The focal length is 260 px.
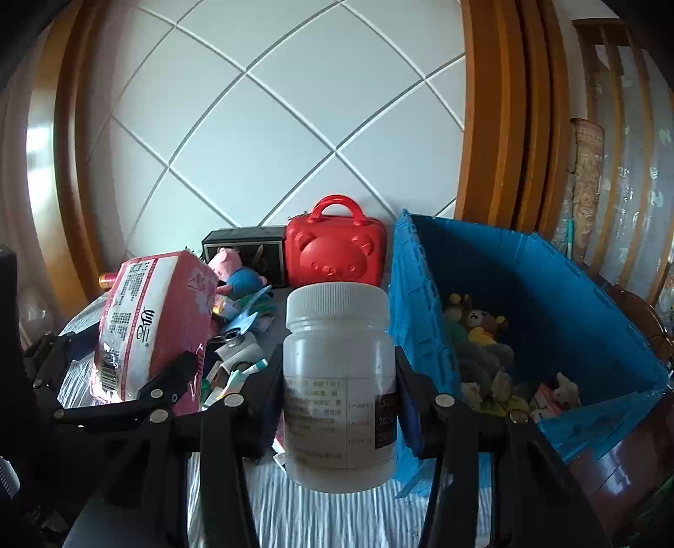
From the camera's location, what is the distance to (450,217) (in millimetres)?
916

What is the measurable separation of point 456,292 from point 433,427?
68.5 centimetres

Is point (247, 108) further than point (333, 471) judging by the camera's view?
Yes

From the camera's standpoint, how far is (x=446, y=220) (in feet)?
2.002

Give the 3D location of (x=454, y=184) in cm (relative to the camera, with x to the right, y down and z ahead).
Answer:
(44.2, -37.8, 84.7)

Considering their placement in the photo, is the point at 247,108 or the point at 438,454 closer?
the point at 438,454

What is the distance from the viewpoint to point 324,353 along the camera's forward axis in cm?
8.9

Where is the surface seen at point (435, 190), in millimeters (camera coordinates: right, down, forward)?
(363, -350, 857)

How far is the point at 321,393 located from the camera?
8.5 cm

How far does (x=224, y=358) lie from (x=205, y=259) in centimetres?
40.3

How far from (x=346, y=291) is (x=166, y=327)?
0.115m

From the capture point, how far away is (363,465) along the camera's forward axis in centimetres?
7.8

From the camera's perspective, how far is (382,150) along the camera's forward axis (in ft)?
2.552

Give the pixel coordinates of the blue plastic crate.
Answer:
(569, 295)

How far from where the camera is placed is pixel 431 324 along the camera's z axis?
24.0 centimetres

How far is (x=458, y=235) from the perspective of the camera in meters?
0.618

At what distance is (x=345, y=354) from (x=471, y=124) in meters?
0.896

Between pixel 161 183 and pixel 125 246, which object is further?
pixel 125 246
